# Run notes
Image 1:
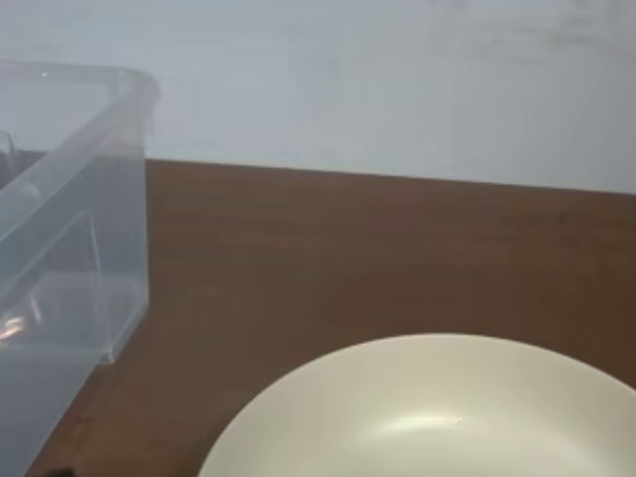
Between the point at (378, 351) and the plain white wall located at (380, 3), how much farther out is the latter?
24 centimeters
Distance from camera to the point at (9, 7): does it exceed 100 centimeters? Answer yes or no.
No
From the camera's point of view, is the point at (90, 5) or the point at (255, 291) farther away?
The point at (90, 5)
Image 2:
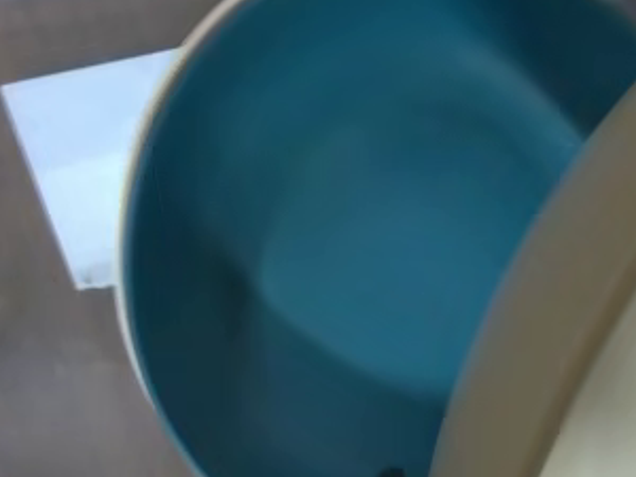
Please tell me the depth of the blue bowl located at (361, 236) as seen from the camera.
25 centimeters
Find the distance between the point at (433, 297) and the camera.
26 centimeters
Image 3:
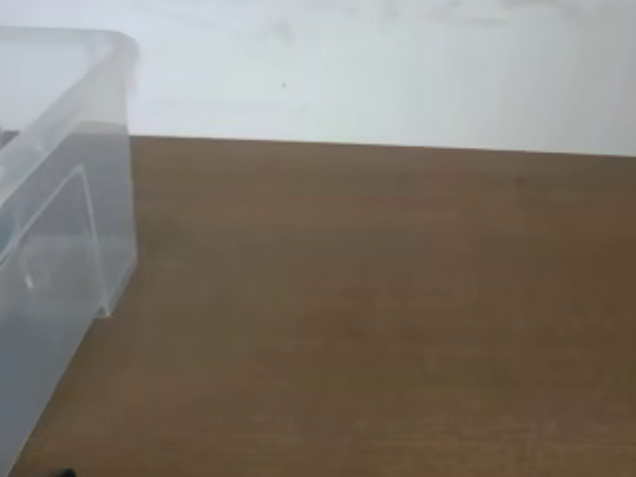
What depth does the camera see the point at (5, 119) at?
44 centimeters
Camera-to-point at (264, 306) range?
42 centimeters
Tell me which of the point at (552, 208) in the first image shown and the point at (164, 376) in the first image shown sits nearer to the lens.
The point at (164, 376) in the first image shown
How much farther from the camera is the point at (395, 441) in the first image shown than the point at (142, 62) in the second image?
7 centimeters
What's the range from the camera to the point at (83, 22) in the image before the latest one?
24 centimeters
